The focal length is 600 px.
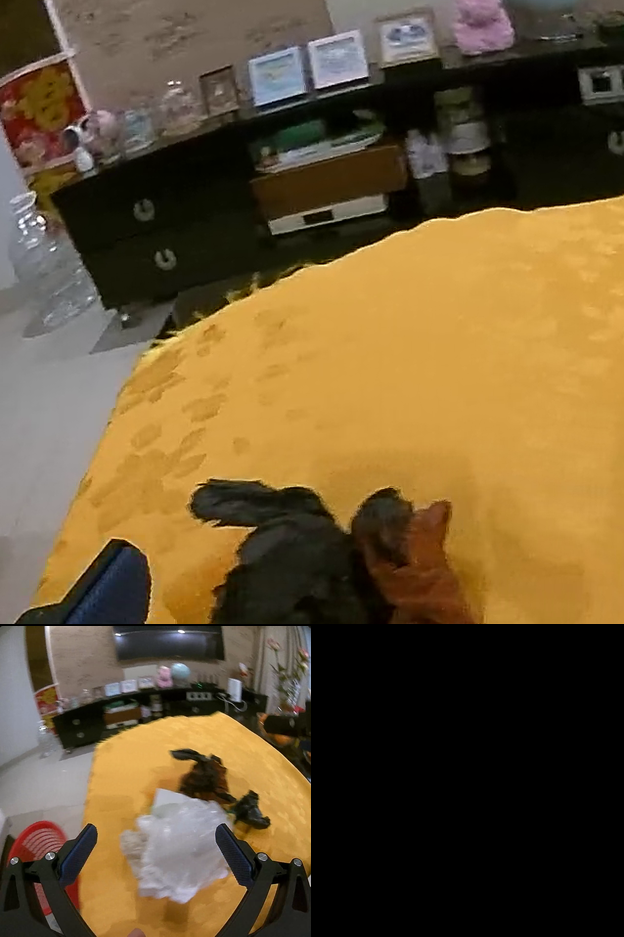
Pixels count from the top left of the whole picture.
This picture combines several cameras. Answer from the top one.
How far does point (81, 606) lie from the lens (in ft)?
0.270

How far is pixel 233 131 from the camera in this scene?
1.292 metres

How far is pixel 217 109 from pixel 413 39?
46.5 centimetres

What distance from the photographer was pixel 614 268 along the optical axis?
451mm

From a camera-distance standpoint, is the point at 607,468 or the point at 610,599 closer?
the point at 610,599

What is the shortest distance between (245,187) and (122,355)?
51.3 centimetres

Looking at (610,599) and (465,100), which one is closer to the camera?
(610,599)

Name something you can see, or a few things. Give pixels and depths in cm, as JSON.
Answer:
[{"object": "brown wrapper", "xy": [426, 596], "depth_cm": 22.4}, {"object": "yellow tablecloth", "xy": [593, 401], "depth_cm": 33.6}, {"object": "black TV cabinet", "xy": [560, 139], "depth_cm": 113.9}]

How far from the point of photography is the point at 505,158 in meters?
1.193

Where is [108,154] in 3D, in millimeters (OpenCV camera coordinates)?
(-525, -407, 1449)

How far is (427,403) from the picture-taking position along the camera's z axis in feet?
1.267

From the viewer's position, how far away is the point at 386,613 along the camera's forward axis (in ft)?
0.757

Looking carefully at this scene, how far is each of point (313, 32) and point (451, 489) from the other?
150.4 centimetres

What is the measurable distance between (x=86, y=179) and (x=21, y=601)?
0.942 m

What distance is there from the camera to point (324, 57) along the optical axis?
125.4cm

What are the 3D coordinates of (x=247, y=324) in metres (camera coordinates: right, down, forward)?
(-0.060, 0.011, 0.552)

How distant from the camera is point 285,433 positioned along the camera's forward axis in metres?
0.406
